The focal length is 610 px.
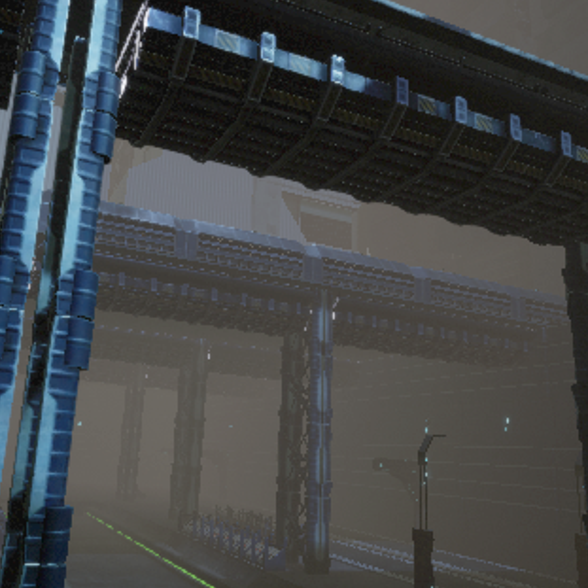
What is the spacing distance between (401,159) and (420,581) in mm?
14850

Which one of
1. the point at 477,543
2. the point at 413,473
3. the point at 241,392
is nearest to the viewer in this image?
the point at 477,543

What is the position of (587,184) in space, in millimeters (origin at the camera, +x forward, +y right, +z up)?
(13826, 5949, 2279)

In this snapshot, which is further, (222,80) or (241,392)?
(241,392)

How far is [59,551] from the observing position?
6.81 meters

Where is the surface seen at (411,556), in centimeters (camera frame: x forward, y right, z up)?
(3306, 586, -1381)

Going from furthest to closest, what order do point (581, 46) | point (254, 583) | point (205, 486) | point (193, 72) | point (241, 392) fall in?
point (205, 486) → point (241, 392) → point (581, 46) → point (254, 583) → point (193, 72)

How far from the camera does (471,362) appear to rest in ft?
112

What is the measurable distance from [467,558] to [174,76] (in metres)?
32.4

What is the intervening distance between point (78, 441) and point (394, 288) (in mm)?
60061

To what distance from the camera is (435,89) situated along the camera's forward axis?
11.9 m

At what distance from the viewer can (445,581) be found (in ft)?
87.2

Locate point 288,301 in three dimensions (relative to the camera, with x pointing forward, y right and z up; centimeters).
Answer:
(2724, -43, -35)

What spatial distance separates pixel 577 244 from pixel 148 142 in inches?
456

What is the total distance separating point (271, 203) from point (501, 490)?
109 ft

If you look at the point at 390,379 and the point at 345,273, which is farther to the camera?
the point at 390,379

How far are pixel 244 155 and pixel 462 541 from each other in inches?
1221

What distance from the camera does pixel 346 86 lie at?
10.8 meters

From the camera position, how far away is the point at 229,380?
57224mm

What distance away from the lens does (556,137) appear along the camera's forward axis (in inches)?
521

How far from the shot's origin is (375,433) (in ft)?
144

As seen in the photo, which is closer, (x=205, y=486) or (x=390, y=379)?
(x=390, y=379)

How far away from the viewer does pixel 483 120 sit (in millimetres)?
12311
